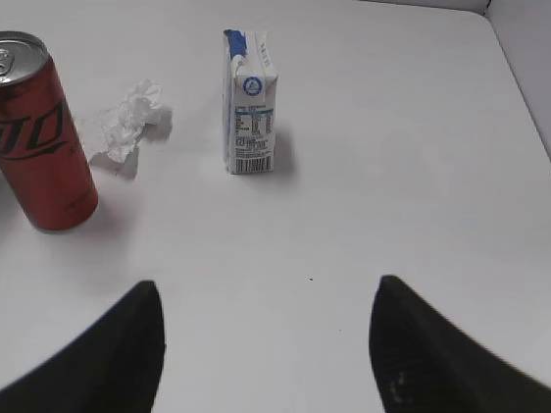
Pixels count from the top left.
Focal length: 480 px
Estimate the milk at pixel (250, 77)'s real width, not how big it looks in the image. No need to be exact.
41 mm
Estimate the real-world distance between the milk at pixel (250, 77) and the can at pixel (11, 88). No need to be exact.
155 mm
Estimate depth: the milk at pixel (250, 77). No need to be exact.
352 mm
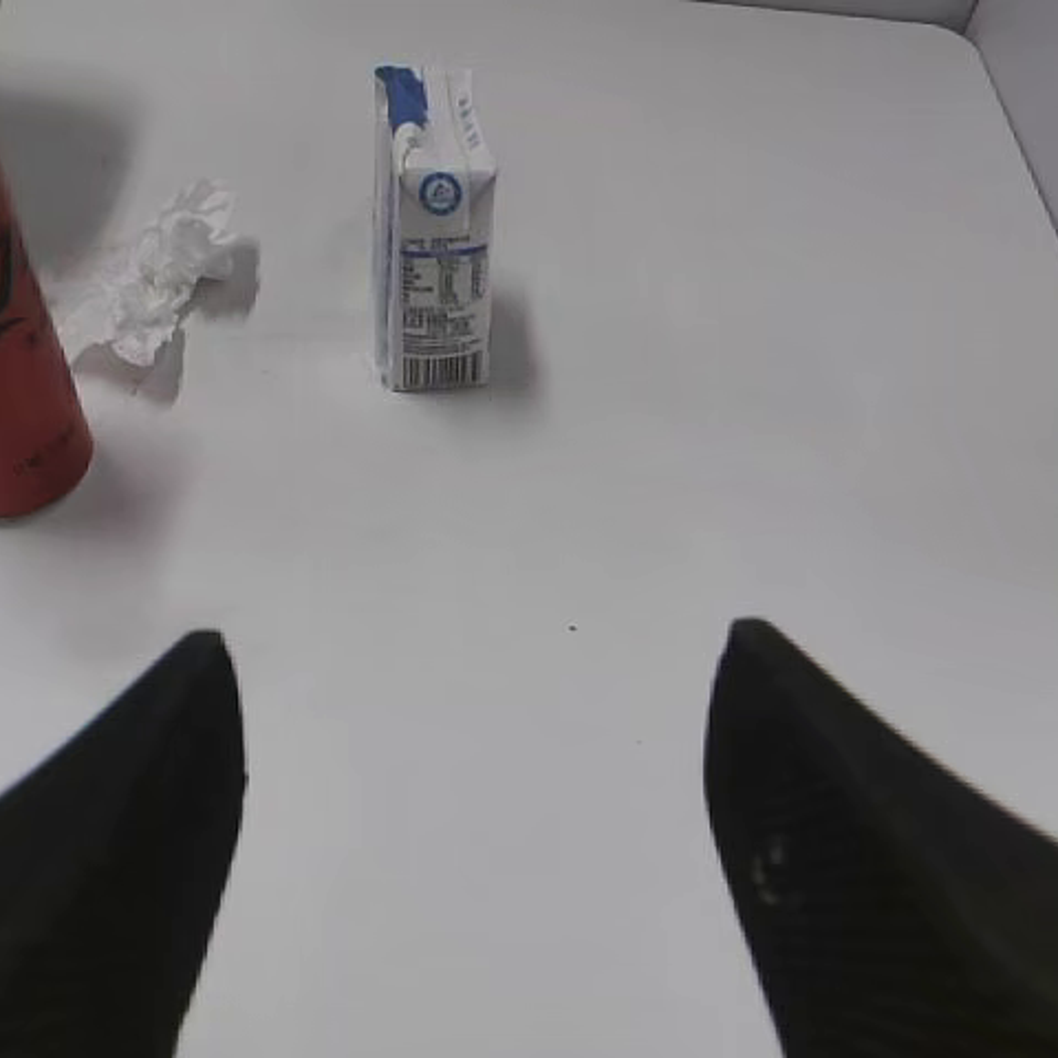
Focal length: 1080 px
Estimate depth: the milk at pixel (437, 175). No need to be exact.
351 mm
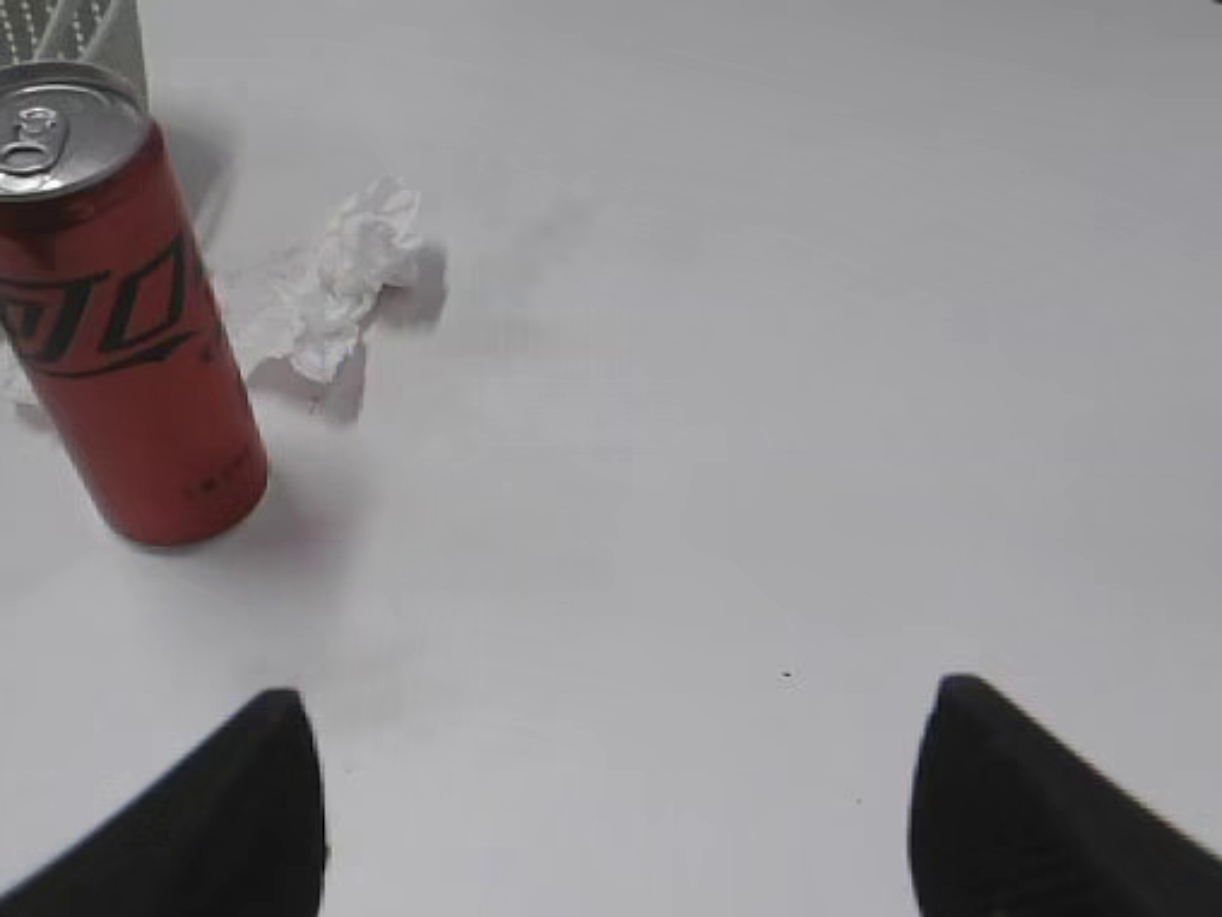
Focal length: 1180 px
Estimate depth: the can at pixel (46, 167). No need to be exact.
277 mm
